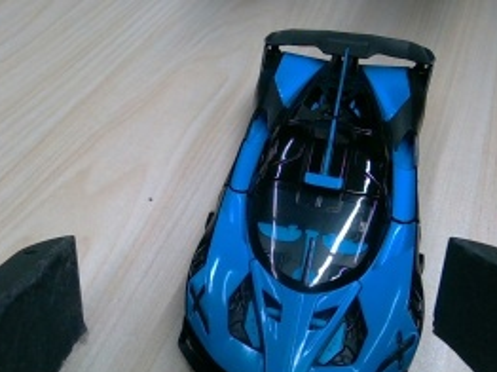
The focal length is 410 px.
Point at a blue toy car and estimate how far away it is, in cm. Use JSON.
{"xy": [304, 321], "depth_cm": 11.6}
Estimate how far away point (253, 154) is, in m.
0.146
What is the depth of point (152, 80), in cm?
21.4
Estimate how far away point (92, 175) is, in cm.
17.7
